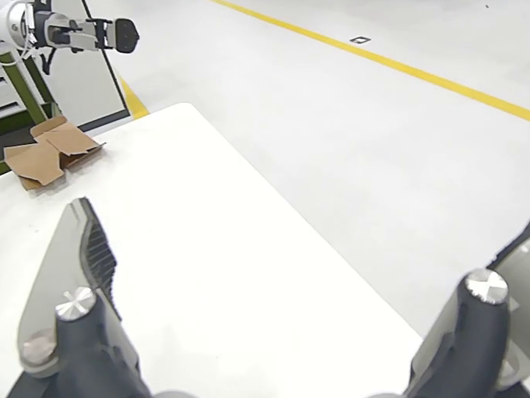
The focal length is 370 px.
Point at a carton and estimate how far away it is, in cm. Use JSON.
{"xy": [61, 146], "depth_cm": 68.3}
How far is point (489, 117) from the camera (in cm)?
179.4
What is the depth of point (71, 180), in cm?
64.6
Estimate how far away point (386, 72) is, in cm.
228.5
